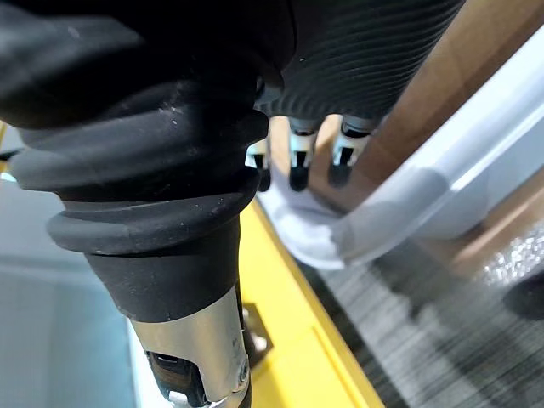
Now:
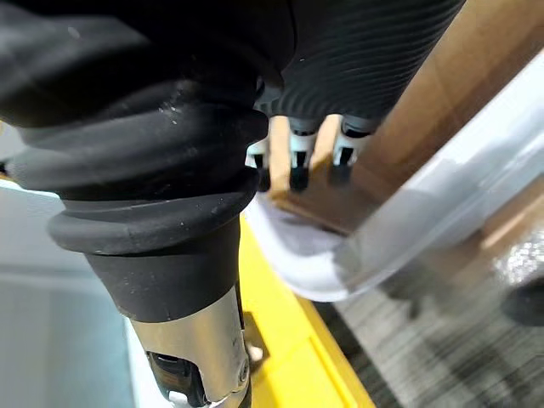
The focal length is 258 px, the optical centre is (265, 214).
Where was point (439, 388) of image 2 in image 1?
[442, 382]
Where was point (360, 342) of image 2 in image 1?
[362, 336]
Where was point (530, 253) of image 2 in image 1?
[533, 248]
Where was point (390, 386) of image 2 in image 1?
[393, 380]
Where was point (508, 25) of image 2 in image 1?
[517, 3]
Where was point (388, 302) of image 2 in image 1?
[391, 296]
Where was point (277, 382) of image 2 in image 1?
[280, 372]
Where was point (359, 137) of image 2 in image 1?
on the gripper
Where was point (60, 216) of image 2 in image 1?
on the gripper
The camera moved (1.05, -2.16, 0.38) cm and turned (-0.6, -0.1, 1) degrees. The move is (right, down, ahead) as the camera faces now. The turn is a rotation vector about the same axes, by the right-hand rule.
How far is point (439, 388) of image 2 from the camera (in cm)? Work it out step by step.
Same point in image 1: (442, 382)
Lens distortion: small
Without the rotation = (442, 382) rotated by (0.6, 0.1, -1) degrees = (444, 375)
Disparity in y = 375 - 388 = -13 px
Pixels from centre = 375 - 214 = 161 px
Depth = (focal length × move down - pixels from centre × move ahead) / disparity = (258 × (-2.16) - 161 × 0.38) / (-13) = (-557.28 - 61.18) / (-13) = -618.46 / (-13) = 47.6 cm
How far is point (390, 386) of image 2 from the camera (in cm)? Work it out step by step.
Same point in image 1: (393, 380)
Lens distortion: small
Without the rotation = (393, 380) rotated by (0.6, 0.1, -1) degrees = (396, 374)
Disparity in y = 374 - 386 = -12 px
Pixels from centre = 374 - 214 = 160 px
Depth = (focal length × move down - pixels from centre × move ahead) / disparity = (258 × (-2.16) - 160 × 0.38) / (-12) = (-557.28 - 60.8) / (-12) = -618.08 / (-12) = 51.5 cm
